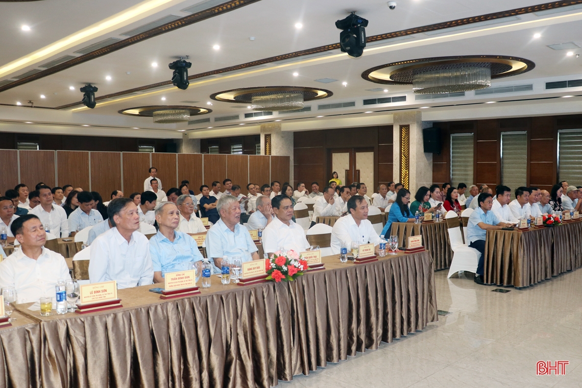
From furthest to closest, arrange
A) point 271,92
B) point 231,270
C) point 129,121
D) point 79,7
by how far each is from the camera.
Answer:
point 129,121, point 271,92, point 79,7, point 231,270

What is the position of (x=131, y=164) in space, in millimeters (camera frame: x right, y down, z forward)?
(-4439, -831, 13055)

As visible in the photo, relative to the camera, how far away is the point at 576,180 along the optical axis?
11.4 meters

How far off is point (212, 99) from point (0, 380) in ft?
33.0

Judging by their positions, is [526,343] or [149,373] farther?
[526,343]

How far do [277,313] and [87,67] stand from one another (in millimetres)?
6516

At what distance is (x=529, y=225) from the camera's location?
6234 mm

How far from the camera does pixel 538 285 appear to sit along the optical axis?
6.01m

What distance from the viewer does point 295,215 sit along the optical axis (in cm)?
846

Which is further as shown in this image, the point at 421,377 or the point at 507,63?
the point at 507,63

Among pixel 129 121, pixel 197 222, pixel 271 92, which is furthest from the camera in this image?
pixel 129 121

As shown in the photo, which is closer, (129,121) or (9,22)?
(9,22)

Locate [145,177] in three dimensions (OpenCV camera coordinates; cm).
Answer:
(-416, -46, 1340)

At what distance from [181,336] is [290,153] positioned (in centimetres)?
1394

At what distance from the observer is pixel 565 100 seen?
33.7 feet

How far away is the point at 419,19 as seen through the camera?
5570mm

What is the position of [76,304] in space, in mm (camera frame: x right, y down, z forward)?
(-1087, 558, 2381)

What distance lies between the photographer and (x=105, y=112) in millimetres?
13992

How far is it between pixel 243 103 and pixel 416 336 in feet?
30.1

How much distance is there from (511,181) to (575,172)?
1.48 metres

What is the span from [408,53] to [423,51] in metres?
0.22

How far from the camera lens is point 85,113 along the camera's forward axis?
1415cm

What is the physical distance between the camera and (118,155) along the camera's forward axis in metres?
12.8
